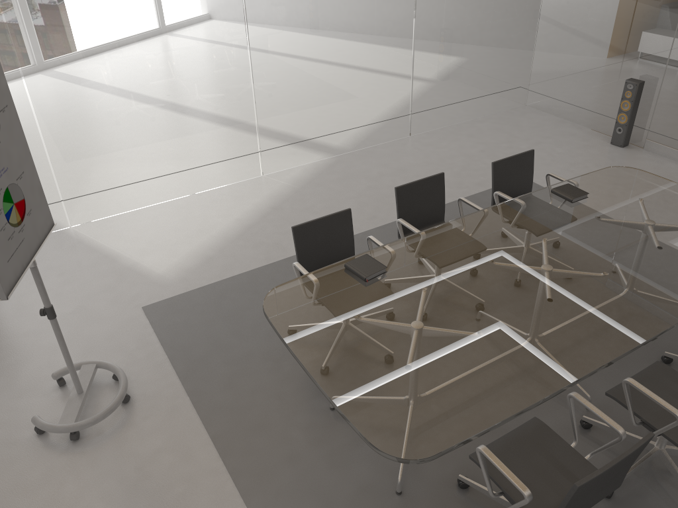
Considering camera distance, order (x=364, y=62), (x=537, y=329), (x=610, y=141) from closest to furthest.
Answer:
(x=537, y=329) → (x=364, y=62) → (x=610, y=141)

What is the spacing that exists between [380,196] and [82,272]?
8.81ft

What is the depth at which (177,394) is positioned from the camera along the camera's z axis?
3.50 meters

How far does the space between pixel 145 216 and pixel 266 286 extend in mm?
1668

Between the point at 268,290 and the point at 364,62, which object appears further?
the point at 364,62

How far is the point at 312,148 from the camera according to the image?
6.18 meters

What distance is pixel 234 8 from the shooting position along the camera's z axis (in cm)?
509

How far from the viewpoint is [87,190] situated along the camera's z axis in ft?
16.9

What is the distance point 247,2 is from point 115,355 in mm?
3214

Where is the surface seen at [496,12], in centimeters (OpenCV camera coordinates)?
(178, -273, 664)

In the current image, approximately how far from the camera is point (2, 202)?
2.63 m

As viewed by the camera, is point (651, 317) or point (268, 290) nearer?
point (651, 317)

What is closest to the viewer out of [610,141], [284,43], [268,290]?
[268,290]

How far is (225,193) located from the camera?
5705 mm

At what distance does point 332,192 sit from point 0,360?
3100 millimetres

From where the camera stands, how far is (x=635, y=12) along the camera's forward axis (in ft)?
19.6

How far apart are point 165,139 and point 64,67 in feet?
3.30

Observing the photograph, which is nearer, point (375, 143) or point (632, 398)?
point (632, 398)

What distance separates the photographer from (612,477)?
223 centimetres

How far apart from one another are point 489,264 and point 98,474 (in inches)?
93.3

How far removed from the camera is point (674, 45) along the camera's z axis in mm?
5726

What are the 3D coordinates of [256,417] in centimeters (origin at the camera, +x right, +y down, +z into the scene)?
(-47, 93, 333)

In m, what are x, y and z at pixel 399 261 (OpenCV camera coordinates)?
(0.34, 0.04, 3.34)
